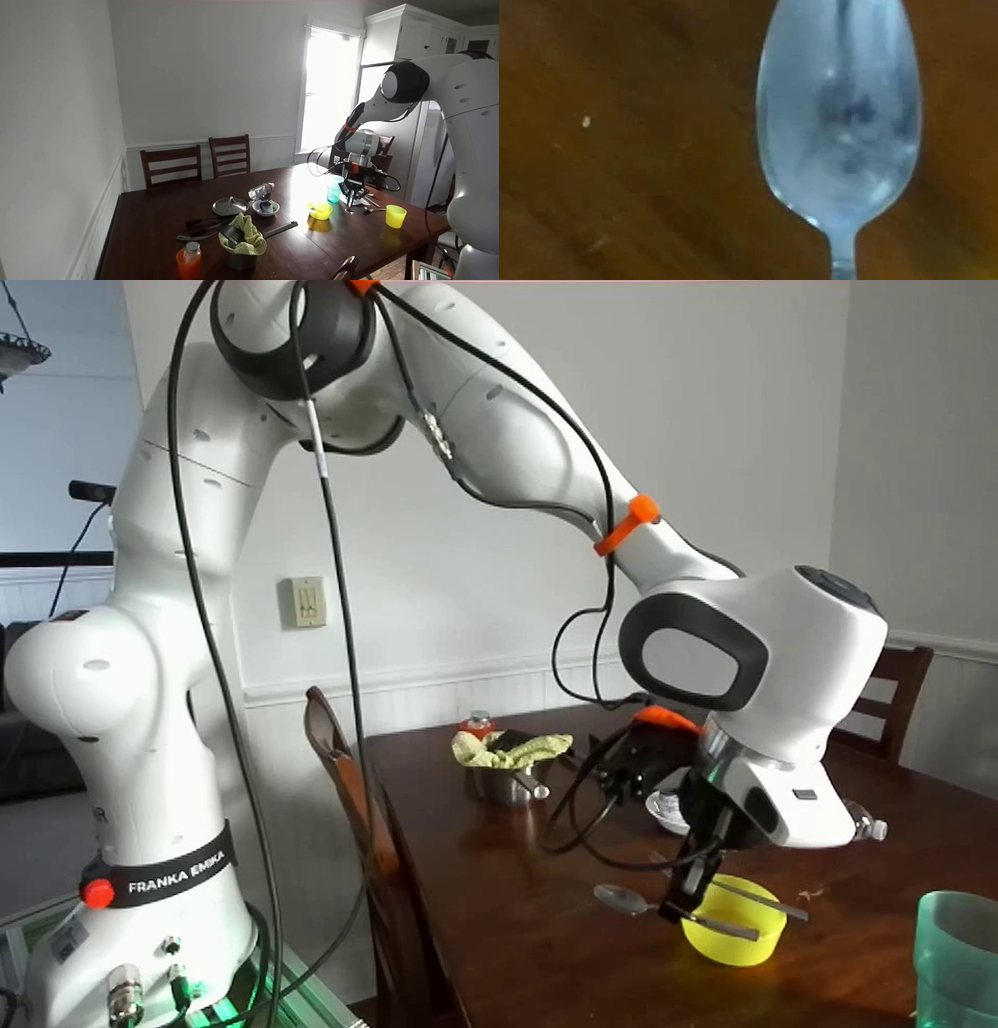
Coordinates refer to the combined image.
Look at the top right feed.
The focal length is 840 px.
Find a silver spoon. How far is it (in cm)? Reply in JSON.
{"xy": [839, 87], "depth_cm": 16.5}
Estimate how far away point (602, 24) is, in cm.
27.0
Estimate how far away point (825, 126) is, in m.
0.17
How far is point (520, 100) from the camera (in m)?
0.27
